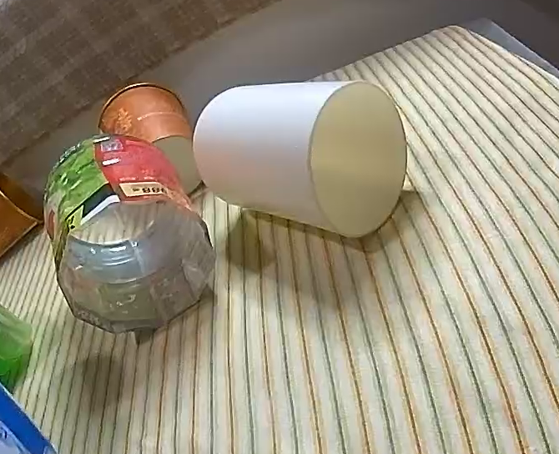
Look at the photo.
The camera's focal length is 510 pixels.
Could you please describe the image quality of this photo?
Slightly soft, with smeared fine detail
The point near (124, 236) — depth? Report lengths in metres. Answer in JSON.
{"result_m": 0.234}
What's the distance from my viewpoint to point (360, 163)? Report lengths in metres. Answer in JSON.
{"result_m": 0.241}
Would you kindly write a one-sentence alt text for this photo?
A white cup lies on its side on a striped cloth, near a clear plastic container with a colorful label and an orange cup.
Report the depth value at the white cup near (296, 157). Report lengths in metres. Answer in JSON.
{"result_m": 0.224}
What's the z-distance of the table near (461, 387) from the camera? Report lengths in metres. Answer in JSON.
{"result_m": 0.180}
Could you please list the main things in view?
White cup, orange cup, clear labeled container, striped cloth, partly visible green and blue items
